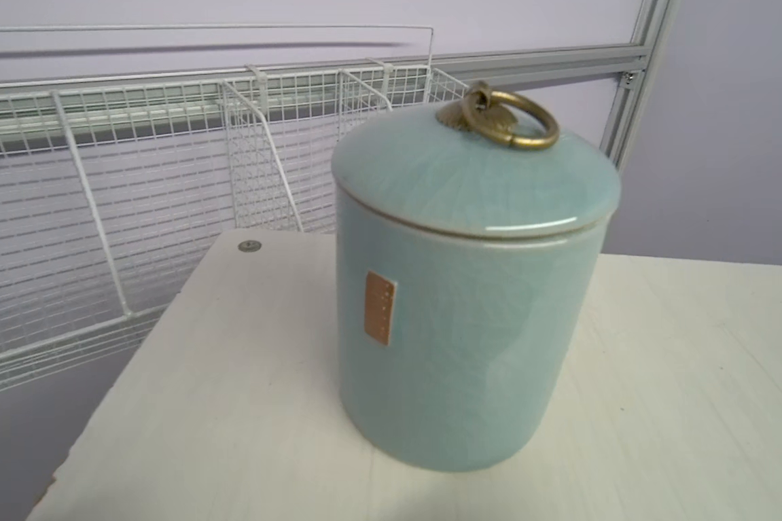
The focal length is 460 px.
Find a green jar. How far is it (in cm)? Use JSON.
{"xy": [472, 218], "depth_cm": 10.1}
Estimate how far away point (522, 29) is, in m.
0.569
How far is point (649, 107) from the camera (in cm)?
73.4
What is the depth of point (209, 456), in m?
0.142
